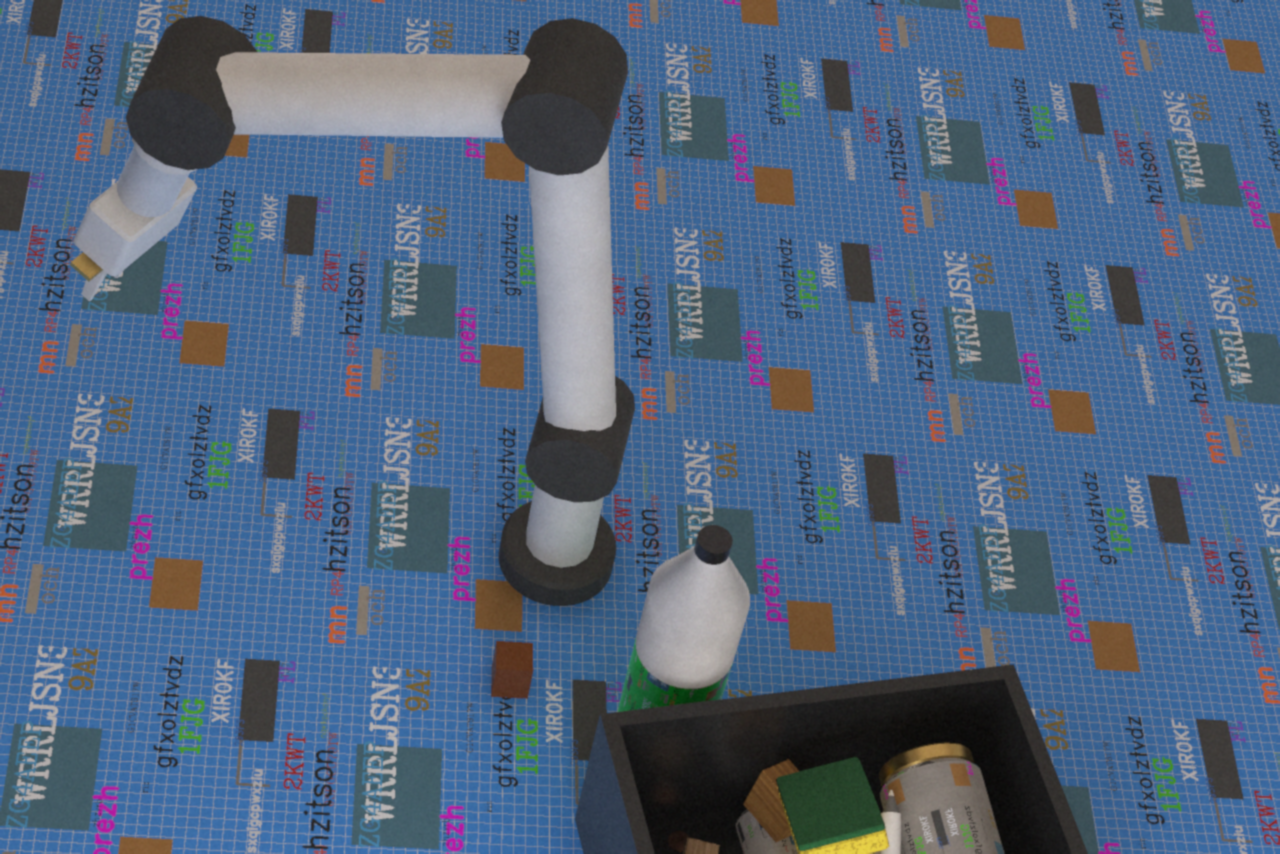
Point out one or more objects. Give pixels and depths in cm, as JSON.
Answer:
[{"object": "block", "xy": [512, 669], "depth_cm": 230.6}, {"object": "jar", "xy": [940, 801], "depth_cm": 213.2}]

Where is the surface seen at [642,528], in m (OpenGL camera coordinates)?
(0.002, -0.100, -2.492)

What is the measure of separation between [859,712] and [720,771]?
0.443ft

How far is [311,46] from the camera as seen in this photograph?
9.428ft

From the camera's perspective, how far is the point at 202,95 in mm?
1988

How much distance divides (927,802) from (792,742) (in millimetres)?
146

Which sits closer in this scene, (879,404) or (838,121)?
(879,404)

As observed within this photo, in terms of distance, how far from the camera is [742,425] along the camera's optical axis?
2.599 metres

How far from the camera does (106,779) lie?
222.2 centimetres

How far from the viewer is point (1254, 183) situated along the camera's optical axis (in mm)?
2960

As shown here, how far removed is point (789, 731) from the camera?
2.208 metres

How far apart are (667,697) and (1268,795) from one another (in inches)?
24.25

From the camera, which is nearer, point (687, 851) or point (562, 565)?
point (687, 851)

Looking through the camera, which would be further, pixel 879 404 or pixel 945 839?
pixel 879 404

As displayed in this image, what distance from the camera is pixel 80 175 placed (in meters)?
2.690

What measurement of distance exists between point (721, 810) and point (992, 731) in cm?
25.5

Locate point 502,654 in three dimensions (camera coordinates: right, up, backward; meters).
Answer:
(-0.126, -0.209, -2.315)

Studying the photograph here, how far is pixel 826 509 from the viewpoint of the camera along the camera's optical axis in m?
2.543
